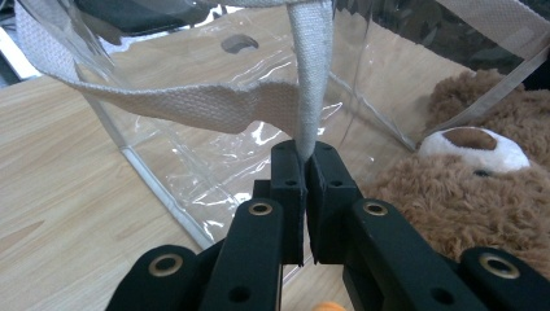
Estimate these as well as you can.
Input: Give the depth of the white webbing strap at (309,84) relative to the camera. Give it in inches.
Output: 3.6 inches
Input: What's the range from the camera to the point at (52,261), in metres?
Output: 0.208 metres
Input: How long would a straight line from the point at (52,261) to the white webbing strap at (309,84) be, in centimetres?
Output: 23.6 centimetres
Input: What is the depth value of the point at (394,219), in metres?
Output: 0.067 metres
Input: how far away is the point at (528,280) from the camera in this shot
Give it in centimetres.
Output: 5.1 centimetres
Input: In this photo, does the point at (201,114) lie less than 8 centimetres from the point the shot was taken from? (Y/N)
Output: N
